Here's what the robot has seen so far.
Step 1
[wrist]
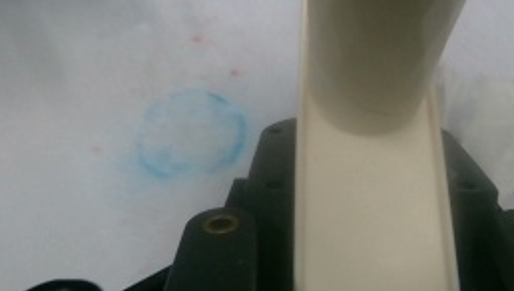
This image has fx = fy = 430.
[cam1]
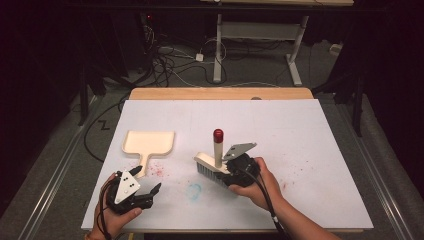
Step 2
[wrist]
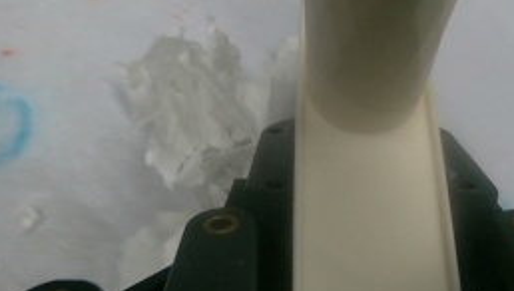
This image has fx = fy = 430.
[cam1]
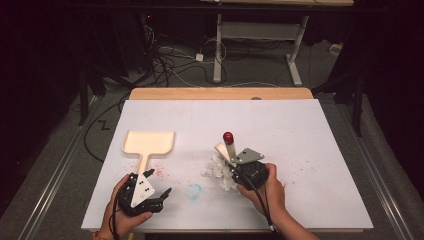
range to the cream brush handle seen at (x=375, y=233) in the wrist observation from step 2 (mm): 74
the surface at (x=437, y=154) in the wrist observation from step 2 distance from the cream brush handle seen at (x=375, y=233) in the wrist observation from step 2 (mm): 21
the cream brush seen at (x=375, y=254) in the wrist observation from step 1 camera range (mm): 73
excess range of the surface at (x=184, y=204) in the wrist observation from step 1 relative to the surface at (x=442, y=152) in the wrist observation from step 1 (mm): 96
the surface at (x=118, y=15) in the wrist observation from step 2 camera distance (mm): 198
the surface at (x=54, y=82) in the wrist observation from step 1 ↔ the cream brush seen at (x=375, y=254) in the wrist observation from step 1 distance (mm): 196
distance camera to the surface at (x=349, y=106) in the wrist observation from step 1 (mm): 86
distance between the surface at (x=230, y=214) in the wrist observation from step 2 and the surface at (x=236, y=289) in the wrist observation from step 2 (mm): 19
